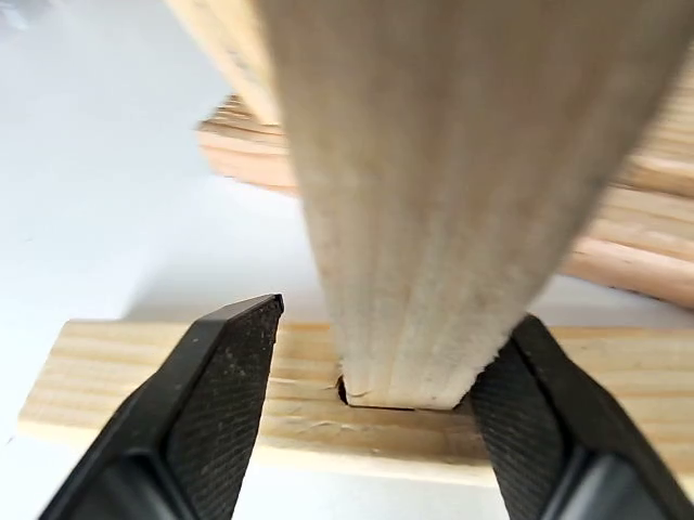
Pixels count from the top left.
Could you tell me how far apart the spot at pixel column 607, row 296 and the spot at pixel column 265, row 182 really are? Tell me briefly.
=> Estimated: 15.2 cm.
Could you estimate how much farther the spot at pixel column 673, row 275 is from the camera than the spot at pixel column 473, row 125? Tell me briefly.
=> 7.0 cm, approximately.
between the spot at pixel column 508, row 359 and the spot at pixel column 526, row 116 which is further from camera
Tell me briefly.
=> The more distant is the spot at pixel column 508, row 359.
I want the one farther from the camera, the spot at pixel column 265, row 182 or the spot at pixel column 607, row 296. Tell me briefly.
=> The spot at pixel column 265, row 182, by depth.
